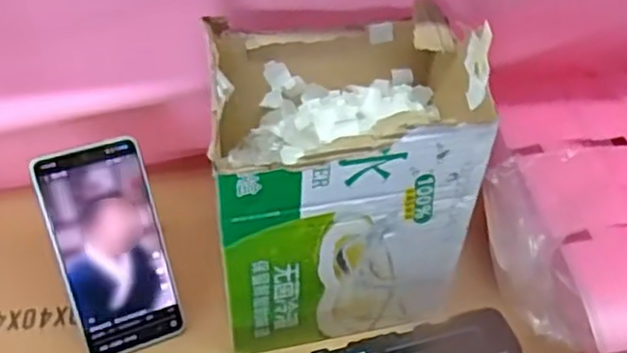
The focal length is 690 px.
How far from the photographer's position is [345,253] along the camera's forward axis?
0.506m

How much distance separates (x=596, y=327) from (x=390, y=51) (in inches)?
10.50

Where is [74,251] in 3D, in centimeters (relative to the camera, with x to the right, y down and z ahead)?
(-18.1, 5.7, 53.5)

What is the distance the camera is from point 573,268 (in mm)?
525

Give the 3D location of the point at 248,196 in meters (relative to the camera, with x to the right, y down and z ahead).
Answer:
(-0.041, 0.013, 0.443)

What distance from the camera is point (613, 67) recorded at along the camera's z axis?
0.681 metres

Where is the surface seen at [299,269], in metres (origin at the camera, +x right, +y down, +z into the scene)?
(-0.010, 0.068, 0.506)

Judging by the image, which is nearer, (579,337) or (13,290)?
(579,337)

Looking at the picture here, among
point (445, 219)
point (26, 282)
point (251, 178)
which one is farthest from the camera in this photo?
point (26, 282)

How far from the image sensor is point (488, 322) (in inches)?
20.52

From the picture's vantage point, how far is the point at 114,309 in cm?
55.4

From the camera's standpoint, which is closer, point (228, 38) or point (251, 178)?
point (251, 178)

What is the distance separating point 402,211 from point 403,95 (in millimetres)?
119

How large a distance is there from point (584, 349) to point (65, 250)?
0.411 metres

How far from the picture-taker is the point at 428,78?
0.575 meters

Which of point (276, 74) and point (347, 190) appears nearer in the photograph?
point (347, 190)

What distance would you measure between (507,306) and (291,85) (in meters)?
0.258

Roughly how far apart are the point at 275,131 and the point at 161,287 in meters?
0.157

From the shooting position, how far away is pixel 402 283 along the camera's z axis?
549 millimetres

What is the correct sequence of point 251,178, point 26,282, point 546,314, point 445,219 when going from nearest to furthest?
point 251,178 < point 445,219 < point 546,314 < point 26,282

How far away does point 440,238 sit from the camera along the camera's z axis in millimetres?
518

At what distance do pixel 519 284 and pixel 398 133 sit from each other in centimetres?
22.1

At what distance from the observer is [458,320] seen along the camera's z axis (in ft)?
1.730
